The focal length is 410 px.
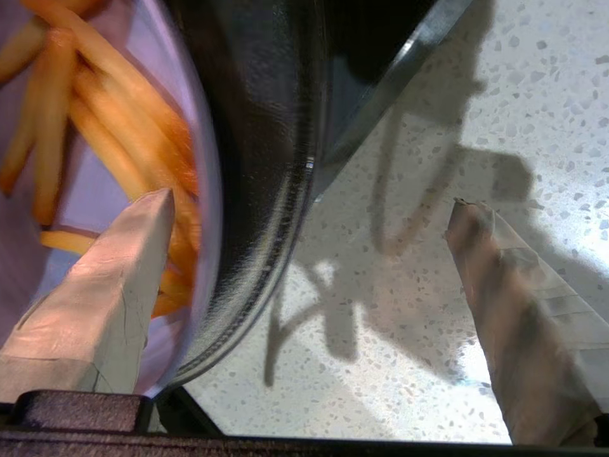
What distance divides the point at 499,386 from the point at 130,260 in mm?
92

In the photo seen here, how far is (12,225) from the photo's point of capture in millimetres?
205

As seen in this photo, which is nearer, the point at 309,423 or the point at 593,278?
the point at 593,278

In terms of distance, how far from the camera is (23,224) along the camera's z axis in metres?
0.20

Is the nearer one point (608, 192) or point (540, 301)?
point (540, 301)

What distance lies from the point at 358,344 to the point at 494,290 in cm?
10.5

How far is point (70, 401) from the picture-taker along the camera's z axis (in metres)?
0.06

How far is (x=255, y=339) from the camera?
0.776 ft

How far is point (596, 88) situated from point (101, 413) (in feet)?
0.53

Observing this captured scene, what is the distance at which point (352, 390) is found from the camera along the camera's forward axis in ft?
0.68

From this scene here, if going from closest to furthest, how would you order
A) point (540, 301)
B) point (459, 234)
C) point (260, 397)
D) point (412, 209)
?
1. point (540, 301)
2. point (459, 234)
3. point (412, 209)
4. point (260, 397)

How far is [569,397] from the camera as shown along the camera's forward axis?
76 millimetres

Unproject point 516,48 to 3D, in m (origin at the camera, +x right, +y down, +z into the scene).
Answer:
(0.071, -0.061, 0.142)

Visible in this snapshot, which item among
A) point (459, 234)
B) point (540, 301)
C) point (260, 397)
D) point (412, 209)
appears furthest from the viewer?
point (260, 397)

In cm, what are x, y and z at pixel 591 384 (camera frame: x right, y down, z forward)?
(4.9, 2.7, 7.3)

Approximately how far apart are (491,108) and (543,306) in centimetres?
8.8

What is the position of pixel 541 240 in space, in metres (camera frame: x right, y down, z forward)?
(0.085, 0.005, 0.153)

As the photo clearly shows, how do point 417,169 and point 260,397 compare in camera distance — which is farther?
point 260,397

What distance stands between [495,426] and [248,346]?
0.429ft

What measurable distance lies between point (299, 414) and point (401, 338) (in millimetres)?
83

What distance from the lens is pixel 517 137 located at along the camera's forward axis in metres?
0.15

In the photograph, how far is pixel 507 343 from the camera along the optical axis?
9.7cm

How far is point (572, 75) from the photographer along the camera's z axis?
0.450ft
